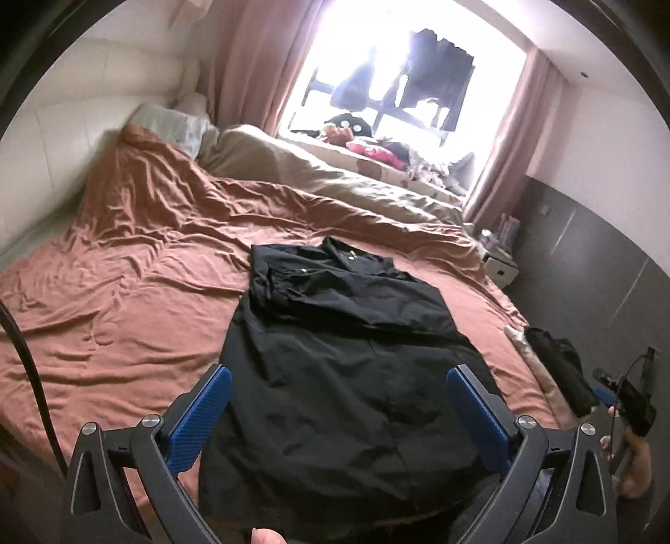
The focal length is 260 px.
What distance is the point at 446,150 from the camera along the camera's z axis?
2.065 m

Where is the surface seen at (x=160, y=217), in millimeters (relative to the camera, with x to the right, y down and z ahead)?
(-513, -204, 595)

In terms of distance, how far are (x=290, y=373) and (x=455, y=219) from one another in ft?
4.059

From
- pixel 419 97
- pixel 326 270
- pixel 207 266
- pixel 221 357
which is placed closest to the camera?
pixel 221 357

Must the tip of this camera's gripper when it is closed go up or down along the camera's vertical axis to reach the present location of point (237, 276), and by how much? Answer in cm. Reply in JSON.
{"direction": "up", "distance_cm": 5.9}

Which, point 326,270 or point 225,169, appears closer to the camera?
point 326,270

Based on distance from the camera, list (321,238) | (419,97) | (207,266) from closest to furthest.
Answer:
(207,266) → (321,238) → (419,97)

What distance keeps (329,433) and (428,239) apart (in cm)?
89.0

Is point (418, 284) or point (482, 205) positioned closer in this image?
point (418, 284)

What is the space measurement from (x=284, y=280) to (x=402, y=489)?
17.92 inches

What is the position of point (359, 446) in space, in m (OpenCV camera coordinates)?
(0.031, 0.216, 0.301)

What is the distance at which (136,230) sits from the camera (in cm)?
53.5

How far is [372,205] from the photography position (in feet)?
3.717

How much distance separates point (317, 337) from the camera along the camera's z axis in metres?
0.465

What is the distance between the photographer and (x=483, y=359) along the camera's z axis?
0.548 metres

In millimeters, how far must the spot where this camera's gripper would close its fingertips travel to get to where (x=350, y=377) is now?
299

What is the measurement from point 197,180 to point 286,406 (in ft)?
2.547

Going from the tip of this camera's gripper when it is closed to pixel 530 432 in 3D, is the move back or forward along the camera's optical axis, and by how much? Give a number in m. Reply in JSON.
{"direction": "back", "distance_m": 0.077}

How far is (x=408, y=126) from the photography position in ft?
6.447

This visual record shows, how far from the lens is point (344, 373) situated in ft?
1.339

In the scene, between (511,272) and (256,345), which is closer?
(256,345)

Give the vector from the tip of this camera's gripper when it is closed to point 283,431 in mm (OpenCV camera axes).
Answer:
(-70, 153, 164)

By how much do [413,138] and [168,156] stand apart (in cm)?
209.7

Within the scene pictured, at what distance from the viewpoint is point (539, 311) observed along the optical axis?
1456 millimetres

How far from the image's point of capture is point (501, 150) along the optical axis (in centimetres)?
143.4

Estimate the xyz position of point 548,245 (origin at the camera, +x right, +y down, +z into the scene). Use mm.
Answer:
(1601, -318, 1440)

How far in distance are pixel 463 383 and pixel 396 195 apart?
1270 millimetres
